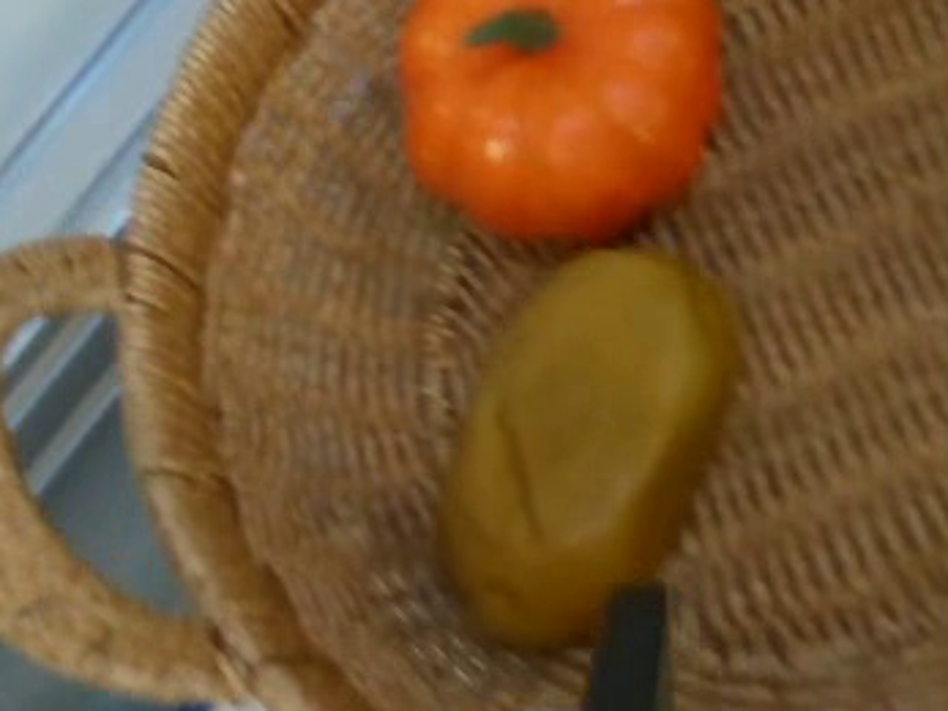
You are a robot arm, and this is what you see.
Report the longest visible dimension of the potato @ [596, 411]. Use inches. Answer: 3.5 in
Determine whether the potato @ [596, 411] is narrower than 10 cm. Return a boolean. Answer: true
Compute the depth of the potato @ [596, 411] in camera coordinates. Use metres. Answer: 0.344 m
